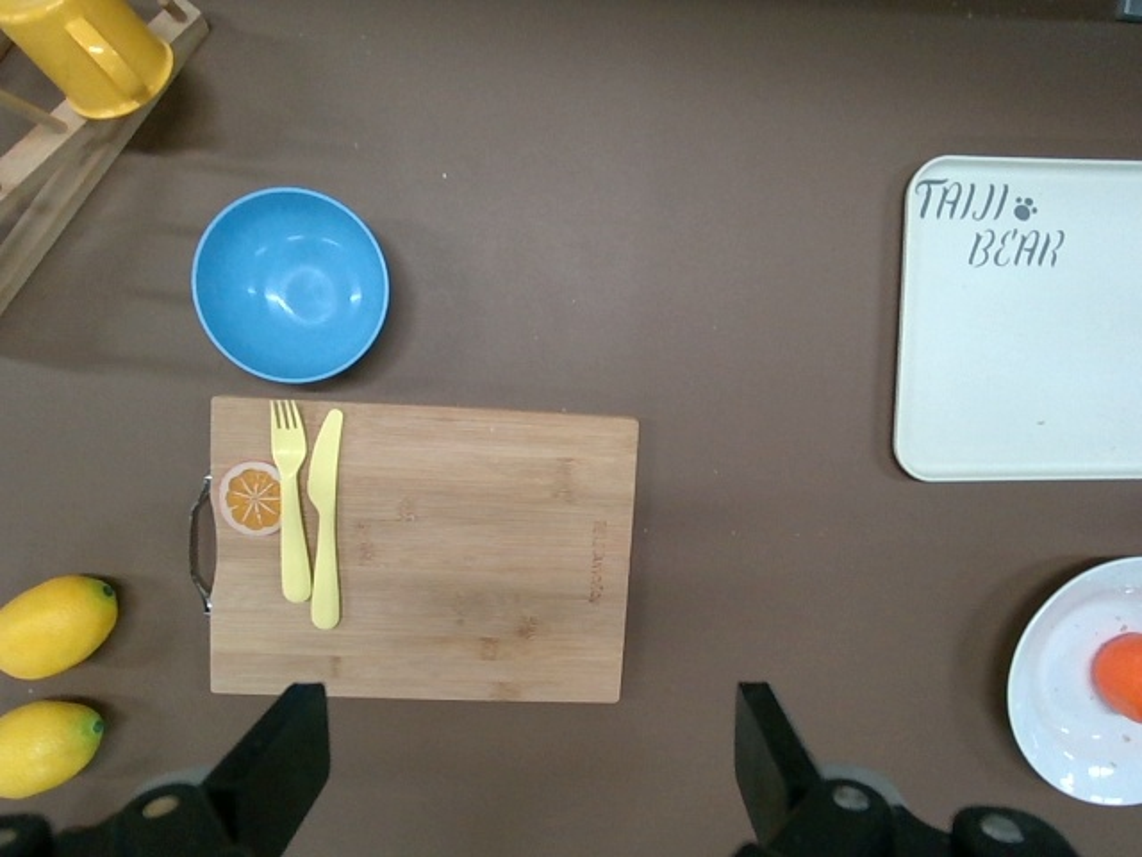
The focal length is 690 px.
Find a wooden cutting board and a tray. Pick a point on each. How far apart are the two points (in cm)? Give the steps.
Wooden cutting board: at (486, 518), depth ≈ 55.2 cm
Tray: at (1021, 290), depth ≈ 58.0 cm
Difference across the image ≈ 48.7 cm
Depth difference = 58.0 - 55.2 = 2.8 cm
Total distance = sqrt(difference across the image^2 + depth difference^2) = sqrt(48.7^2 + 2.8^2) = 48.8 cm
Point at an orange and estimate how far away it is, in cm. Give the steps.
Pixel: (1116, 670)
Edge pixels: (1117, 636), (1117, 711)
Size in pixels = 711 - 636 = 75 px
True size ≈ 6.4 cm
Distance from the camera = focal length * true size / size in pixels = 690 * 6.4 / 75 = 58.9 cm
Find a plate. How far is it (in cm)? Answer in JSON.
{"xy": [1080, 745], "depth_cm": 61.6}
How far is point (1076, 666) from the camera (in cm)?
61.3
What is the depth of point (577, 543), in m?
0.559
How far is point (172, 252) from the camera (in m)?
0.526
